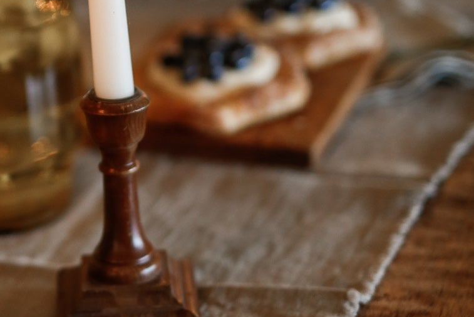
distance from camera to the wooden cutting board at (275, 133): 1.169 m
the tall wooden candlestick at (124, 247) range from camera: 0.985 m
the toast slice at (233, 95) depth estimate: 1.178 m
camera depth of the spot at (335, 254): 1.055 m
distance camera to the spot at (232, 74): 1.181 m
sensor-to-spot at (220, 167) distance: 1.171 m
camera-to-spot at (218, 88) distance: 1.178 m
